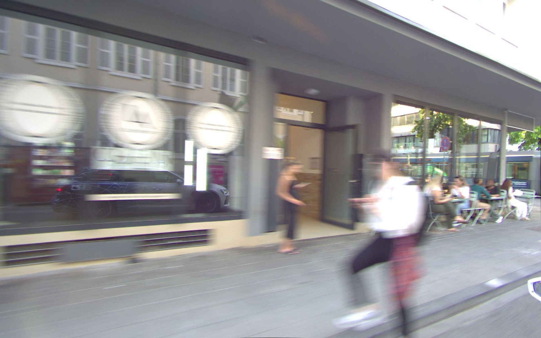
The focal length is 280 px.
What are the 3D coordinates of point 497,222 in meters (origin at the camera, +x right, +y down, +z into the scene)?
(6.44, 1.41, 7.94)

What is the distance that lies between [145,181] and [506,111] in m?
12.9

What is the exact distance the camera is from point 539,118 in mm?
10773

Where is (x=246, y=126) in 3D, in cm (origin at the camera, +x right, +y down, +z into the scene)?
(-45, -73, 479)

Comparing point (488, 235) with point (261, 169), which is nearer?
point (261, 169)

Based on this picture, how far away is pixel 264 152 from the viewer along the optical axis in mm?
5078

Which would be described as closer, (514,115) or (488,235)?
(488,235)

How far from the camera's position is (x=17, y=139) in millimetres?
3323

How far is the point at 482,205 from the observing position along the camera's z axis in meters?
7.66

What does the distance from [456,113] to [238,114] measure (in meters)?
6.85

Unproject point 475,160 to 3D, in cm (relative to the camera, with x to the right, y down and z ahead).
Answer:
(632, -31, 865)

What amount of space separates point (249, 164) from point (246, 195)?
1.70ft

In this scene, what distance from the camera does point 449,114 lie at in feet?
26.7

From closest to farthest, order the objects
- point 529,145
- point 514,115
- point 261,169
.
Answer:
point 261,169 < point 514,115 < point 529,145

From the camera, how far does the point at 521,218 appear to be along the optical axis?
8604 millimetres

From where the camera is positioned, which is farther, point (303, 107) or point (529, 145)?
point (529, 145)

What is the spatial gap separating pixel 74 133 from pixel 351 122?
5.53m

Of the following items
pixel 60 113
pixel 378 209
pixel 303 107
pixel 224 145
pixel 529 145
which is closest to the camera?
pixel 378 209

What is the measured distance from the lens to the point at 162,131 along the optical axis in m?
4.15

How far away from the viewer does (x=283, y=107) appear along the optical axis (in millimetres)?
9157

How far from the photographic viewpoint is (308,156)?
794 cm

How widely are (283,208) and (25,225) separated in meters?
8.53

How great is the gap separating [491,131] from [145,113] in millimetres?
10941
